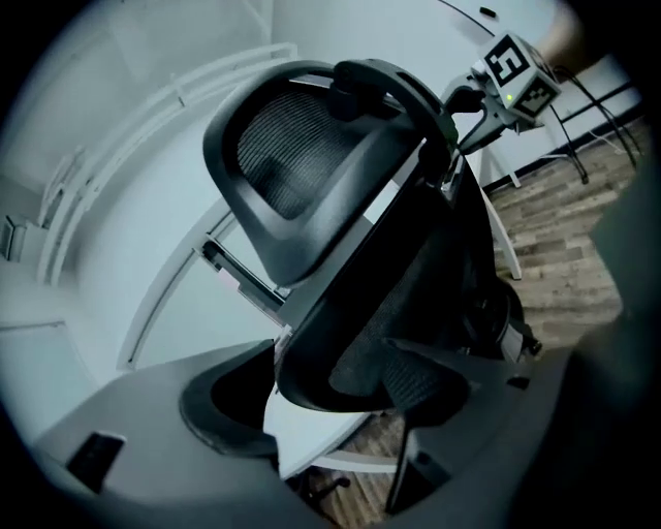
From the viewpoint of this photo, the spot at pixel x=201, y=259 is 96.1 cm away.
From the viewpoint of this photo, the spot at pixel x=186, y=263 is 92.3 cm away.
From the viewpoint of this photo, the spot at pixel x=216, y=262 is 102.4 cm away.
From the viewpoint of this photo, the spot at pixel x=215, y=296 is 95.4 cm away.
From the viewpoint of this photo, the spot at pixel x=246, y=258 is 107.6 cm away.
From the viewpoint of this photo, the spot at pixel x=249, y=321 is 99.2 cm away.
